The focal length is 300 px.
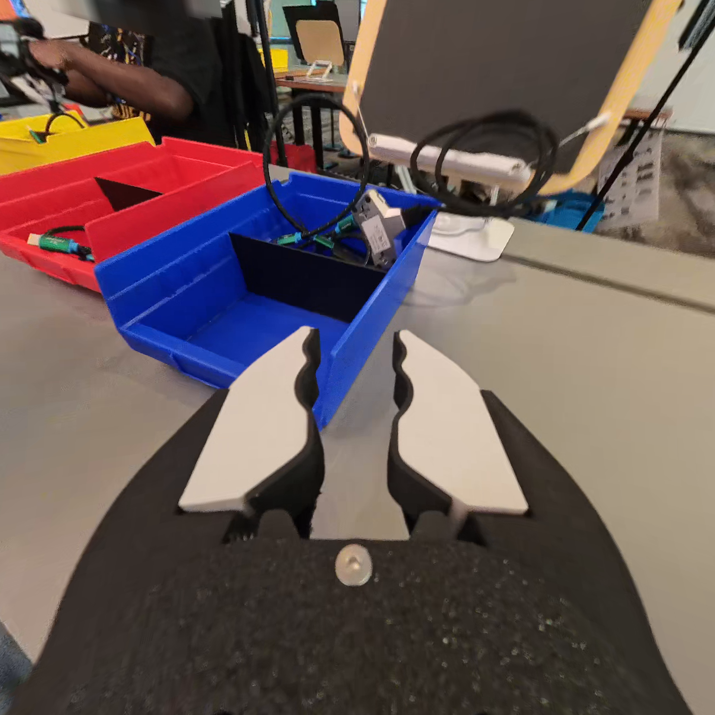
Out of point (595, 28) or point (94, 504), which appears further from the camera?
point (595, 28)

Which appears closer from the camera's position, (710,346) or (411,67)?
(710,346)

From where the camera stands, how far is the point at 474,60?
0.353 m

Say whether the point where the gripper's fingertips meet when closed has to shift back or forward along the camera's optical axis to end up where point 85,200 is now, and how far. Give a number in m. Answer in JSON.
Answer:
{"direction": "forward", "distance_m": 0.292}

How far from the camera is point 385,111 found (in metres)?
0.403

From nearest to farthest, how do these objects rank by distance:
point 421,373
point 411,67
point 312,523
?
point 421,373 → point 312,523 → point 411,67

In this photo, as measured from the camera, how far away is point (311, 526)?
20.8 cm

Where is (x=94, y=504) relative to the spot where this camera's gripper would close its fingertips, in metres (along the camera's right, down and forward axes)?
(-0.186, 0.115, 0.069)

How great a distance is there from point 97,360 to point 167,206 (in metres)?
0.186

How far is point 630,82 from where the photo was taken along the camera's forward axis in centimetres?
30.6

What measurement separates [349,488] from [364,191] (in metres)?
0.331

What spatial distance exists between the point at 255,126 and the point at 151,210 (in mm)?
1312

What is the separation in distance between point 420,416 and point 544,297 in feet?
1.336

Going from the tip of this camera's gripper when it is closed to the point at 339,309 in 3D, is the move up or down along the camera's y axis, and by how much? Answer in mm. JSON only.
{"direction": "up", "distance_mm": 44}

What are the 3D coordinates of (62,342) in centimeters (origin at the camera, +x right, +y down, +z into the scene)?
(-31.4, -1.6, 31.9)

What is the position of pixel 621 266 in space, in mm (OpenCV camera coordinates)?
(407, -141, 463)

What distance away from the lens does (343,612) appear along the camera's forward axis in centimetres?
4.4

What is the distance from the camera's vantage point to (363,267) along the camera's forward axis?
0.288 metres

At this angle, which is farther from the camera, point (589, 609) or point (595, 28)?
point (595, 28)

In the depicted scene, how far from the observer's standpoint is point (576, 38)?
0.314m

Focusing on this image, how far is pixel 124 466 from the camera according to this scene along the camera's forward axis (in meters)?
0.231

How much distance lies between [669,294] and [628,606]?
1.794 ft

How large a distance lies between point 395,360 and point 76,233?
1.823ft

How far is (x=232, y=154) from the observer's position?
0.470m

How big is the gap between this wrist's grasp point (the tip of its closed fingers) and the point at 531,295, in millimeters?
359

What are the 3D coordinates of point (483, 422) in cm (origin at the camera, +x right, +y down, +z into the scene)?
(3.4, 1.8, 8.2)

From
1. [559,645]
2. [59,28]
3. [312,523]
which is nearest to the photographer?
[559,645]
